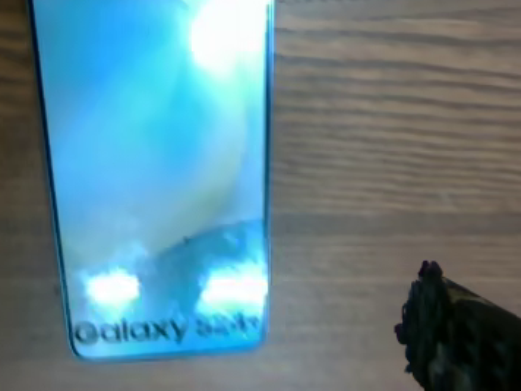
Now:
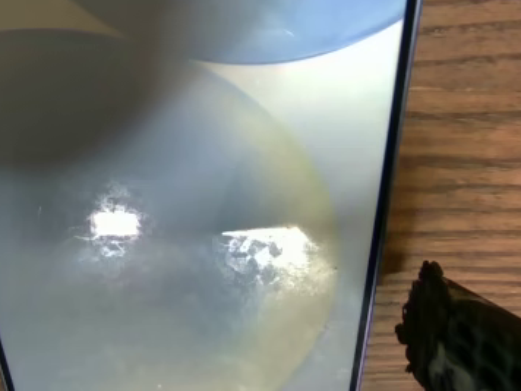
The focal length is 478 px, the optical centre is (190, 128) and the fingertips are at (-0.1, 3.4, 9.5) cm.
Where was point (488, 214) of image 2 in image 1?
[340, 99]
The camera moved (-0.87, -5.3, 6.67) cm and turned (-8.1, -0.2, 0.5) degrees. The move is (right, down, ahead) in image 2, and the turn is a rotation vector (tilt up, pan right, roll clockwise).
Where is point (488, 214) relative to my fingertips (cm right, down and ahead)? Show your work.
In image 1: (340, 99)
Lens distortion: small
Without the rotation = (340, 99) rotated by (8.1, 0.2, -0.5) degrees = (344, 29)
Parallax in y = 29 - 214 = -185 px
Pixels from centre = 29 - 128 = -99 px
Depth = (focal length × move down - pixels from centre × move ahead) / parallax = (478 × (-5.3) - (-99) × 6.67) / (-185) = (-2533.4 - (-660.33)) / (-185) = -1873.07 / (-185) = 10.1 cm
Right of the camera = (x - centre x) × depth / focal length = (488 - 190) × 10.1 / 478 = 6.3 cm
Down from the camera = (y - centre y) × depth / focal length = (214 - 128) × 10.1 / 478 = 1.8 cm
Offset = (right, down, depth) - fingertips = (6.3, 1.8, 10.1) - (-0.1, 3.4, 9.5) = (6.4, -1.6, 0.6) cm
Between the fingers? no
